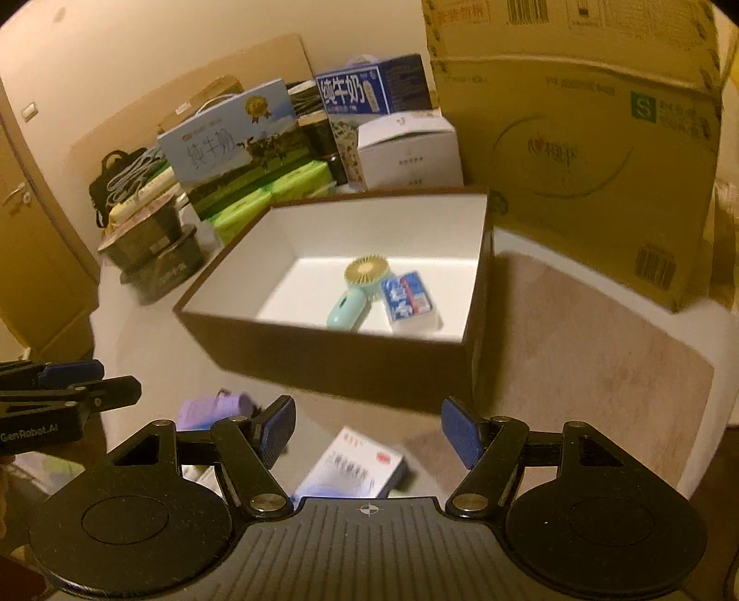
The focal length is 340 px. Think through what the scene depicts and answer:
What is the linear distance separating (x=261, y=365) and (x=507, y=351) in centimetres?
27.5

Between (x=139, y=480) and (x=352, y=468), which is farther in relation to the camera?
(x=352, y=468)

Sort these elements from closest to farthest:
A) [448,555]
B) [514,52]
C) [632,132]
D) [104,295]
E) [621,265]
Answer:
[448,555] → [632,132] → [514,52] → [621,265] → [104,295]

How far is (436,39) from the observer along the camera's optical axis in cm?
35.9

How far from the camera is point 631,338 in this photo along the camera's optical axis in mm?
312

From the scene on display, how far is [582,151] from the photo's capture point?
30.5cm

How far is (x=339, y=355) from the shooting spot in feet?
0.97

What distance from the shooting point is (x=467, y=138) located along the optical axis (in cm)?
44.4

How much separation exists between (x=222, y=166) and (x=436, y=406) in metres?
0.58

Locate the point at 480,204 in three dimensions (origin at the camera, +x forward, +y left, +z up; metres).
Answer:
(0.394, -0.137, 0.143)

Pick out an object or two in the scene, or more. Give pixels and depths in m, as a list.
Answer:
- tan mat (582, 370): 0.311 m
- brown box (337, 361): 0.306 m
- purple roll (213, 409): 0.345 m
- mint hand fan (356, 291): 0.440 m
- blue-and-white packet (409, 298): 0.402 m
- white medicine box (351, 469): 0.269 m

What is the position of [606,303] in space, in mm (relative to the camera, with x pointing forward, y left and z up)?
(355, -295, 20)

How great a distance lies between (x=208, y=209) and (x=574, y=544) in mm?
720

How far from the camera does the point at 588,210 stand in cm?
34.8

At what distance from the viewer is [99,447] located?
41.7cm

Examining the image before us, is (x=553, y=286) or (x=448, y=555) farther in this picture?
(x=553, y=286)

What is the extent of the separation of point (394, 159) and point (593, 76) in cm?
27.0

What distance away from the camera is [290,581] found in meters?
0.04
